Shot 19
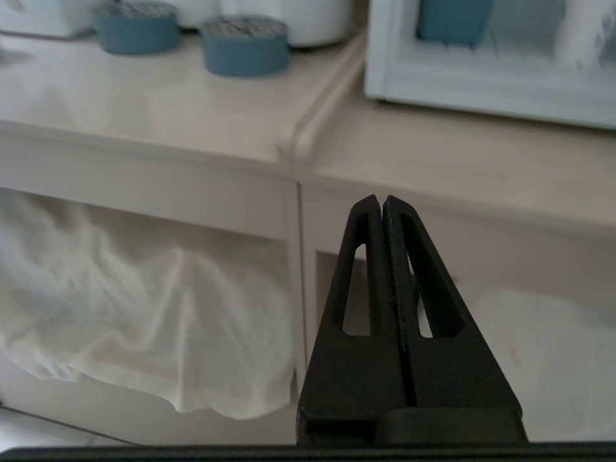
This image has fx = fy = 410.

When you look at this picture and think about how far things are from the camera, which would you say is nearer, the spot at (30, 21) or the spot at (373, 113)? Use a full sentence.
Between the spot at (373, 113) and the spot at (30, 21), the nearer to the camera turns out to be the spot at (373, 113).
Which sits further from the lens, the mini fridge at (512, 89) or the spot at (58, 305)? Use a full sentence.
Comparing how far the spot at (58, 305) and the mini fridge at (512, 89) are from the camera, the farther is the spot at (58, 305).
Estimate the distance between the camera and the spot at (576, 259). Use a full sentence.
The photo places the spot at (576, 259) at a depth of 35.2cm.
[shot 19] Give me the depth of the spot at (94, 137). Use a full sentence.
The z-distance from the camera to the spot at (94, 137) is 44.0cm.
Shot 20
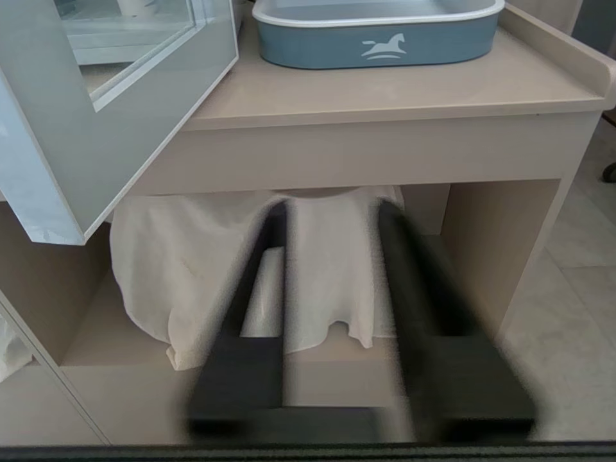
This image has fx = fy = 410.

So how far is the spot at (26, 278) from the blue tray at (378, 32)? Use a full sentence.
The actual distance between the spot at (26, 278) and the blue tray at (378, 32) is close to 69.4cm.
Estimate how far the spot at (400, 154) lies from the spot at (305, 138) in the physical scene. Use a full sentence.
Measured point to point, the spot at (305, 138) and the spot at (400, 154) are 11.6cm apart.
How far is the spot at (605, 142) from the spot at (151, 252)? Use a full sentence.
In the real scene, the spot at (605, 142) and the spot at (151, 252) are separated by 237.4cm, point to point.
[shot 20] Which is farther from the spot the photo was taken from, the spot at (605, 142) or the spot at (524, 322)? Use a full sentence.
Measured from the camera, the farther of the spot at (605, 142) and the spot at (524, 322) is the spot at (605, 142).
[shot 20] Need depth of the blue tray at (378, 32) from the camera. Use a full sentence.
Seen from the camera, the blue tray at (378, 32) lies at a depth of 53.0cm.
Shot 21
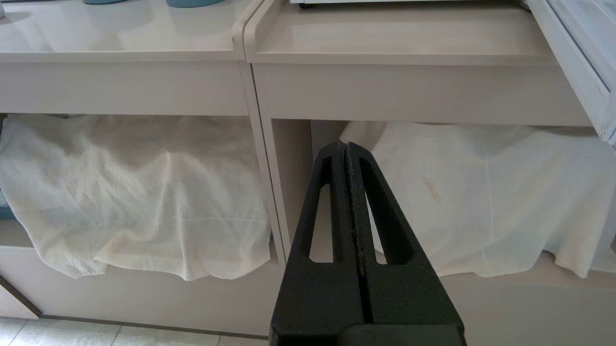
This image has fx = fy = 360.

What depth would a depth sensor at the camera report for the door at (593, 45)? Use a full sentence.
Seen from the camera, the door at (593, 45) lies at a depth of 28.8cm.
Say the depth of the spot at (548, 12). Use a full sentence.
The spot at (548, 12) is at a depth of 39.3cm.
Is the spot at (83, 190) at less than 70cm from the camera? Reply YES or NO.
NO
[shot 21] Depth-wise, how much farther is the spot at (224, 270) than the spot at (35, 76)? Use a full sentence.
Subtracting the depth of the spot at (35, 76) from that of the spot at (224, 270) gives 28.4cm.
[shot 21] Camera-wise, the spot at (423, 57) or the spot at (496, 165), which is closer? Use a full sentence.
Of the spot at (423, 57) and the spot at (496, 165), the shallower in depth is the spot at (423, 57).
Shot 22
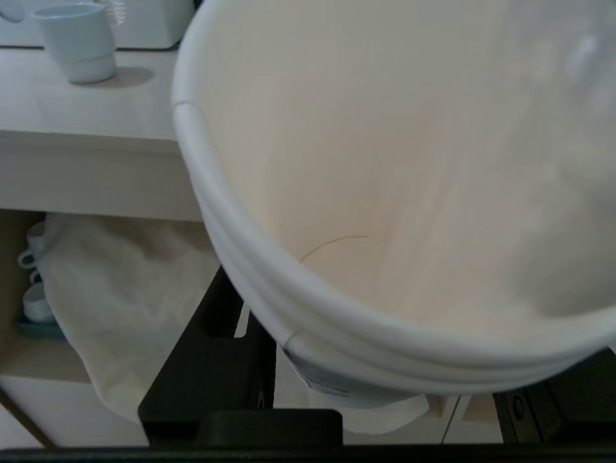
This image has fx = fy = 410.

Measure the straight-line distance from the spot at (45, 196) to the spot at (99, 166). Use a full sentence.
The distance separating the spot at (45, 196) and the spot at (99, 166) is roughly 9.3cm.
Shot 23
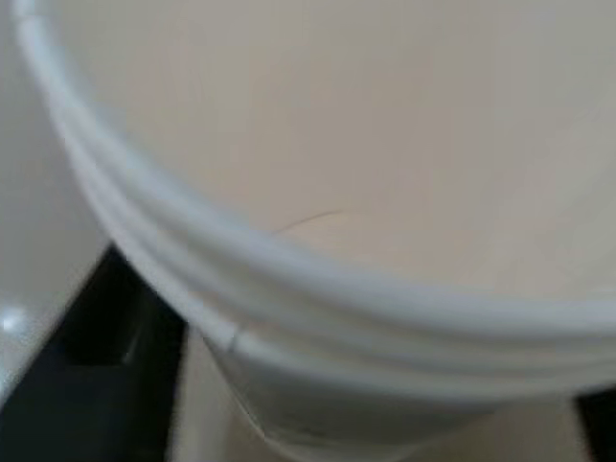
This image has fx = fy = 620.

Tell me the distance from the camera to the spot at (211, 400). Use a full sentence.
The camera sees the spot at (211, 400) at a depth of 15.1cm.
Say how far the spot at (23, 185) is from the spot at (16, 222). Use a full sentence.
Between the spot at (23, 185) and the spot at (16, 222), the distance is 1.3cm.
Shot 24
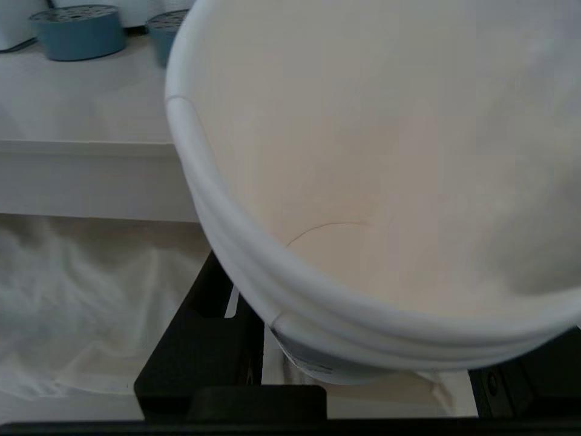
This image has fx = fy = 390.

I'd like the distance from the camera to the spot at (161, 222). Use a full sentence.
From the viewpoint of this photo, the spot at (161, 222) is 72.4cm away.
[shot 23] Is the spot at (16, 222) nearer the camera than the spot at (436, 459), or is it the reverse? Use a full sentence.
Comparing how far the spot at (16, 222) and the spot at (436, 459) are from the camera, the nearer is the spot at (436, 459).
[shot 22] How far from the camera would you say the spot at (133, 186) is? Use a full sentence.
The photo places the spot at (133, 186) at a depth of 45.2cm.
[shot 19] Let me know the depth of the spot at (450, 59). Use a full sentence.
The spot at (450, 59) appears at a camera distance of 45.8cm.
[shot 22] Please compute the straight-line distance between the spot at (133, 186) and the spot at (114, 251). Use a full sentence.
The 3D distance between the spot at (133, 186) and the spot at (114, 251) comes to 35.6cm.
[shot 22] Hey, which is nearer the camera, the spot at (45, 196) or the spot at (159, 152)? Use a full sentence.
Of the spot at (45, 196) and the spot at (159, 152), the one in front from the camera's view is the spot at (159, 152).
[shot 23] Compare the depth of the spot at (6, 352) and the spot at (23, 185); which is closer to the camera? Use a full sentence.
The nearer to the camera, of the spot at (6, 352) and the spot at (23, 185), is the spot at (6, 352).
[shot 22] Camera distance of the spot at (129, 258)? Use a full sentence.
The camera sees the spot at (129, 258) at a depth of 75.2cm.
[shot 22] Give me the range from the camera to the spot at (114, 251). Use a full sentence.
Relative to the camera, the spot at (114, 251) sits at a depth of 76.0cm.
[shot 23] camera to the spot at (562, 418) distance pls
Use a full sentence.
Seen from the camera, the spot at (562, 418) lies at a depth of 15.3cm.
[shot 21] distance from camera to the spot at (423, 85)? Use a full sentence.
The range from the camera to the spot at (423, 85) is 46.4cm.
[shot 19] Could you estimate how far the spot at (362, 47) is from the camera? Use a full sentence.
The spot at (362, 47) is at a depth of 57.4cm.
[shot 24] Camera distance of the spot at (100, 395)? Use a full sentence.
The camera sees the spot at (100, 395) at a depth of 76.4cm.
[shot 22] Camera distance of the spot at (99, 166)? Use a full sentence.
Seen from the camera, the spot at (99, 166) lies at a depth of 44.0cm.
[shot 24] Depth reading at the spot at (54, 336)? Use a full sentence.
The spot at (54, 336) is at a depth of 80.3cm.
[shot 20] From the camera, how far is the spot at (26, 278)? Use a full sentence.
From where the picture was taken, the spot at (26, 278) is about 71.0cm away.
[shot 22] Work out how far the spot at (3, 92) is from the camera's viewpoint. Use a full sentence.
Relative to the camera, the spot at (3, 92) sits at a depth of 50.1cm.
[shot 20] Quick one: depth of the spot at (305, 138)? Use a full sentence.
The z-distance from the camera to the spot at (305, 138) is 48.3cm.
